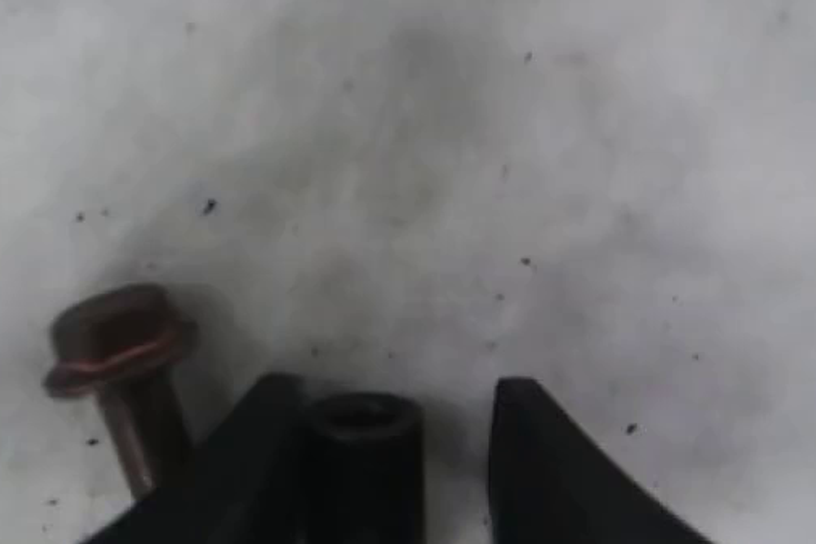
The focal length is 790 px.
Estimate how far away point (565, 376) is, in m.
0.126
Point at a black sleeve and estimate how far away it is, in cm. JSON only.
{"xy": [365, 515], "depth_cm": 10.7}
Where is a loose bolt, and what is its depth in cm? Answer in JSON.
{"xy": [123, 360], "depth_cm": 10.5}
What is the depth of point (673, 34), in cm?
12.2
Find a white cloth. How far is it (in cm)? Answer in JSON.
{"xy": [518, 62], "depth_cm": 12.0}
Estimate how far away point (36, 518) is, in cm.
11.9
